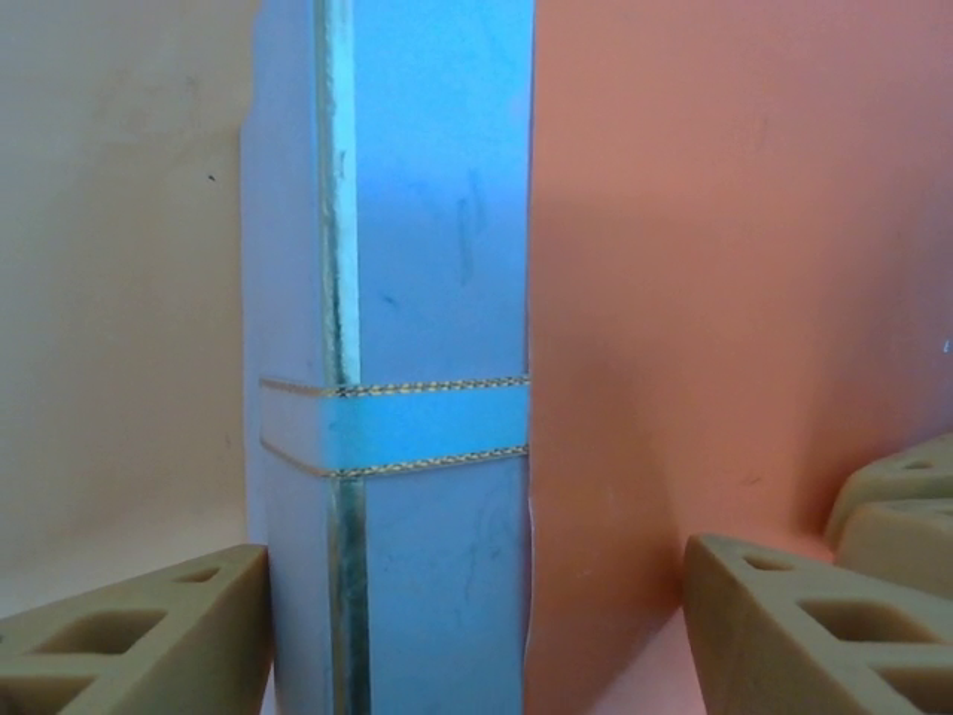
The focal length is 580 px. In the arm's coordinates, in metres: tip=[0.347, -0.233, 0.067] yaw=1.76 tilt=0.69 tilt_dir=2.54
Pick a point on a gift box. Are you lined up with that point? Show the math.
Gift box: pixel (417, 222)
Spot straight below the gripper: (475, 565)
Offset right in the image ≈ -0.021 m
Offset up in the image ≈ 0.048 m
Image right, in the arm's axes = (cos(yaw), sin(yaw)) = (cos(1.76), sin(1.76)) = (-0.188, 0.982)
Image up, in the arm's axes = (-sin(yaw), cos(yaw)) = (-0.982, -0.188)
Move = offset right × image right + offset up × image up = -0.021 × (-0.188, 0.982) + 0.048 × (-0.982, -0.188) = (-0.043, -0.030) m
Target = tip + move = (0.347, -0.233) + (-0.043, -0.030) = (0.304, -0.263) m
Distance to move = √((-0.043)² + (-0.030)²) = 0.052 m
Lined up (within 0.02 m)? 0.052 ≥ 0.02, so no
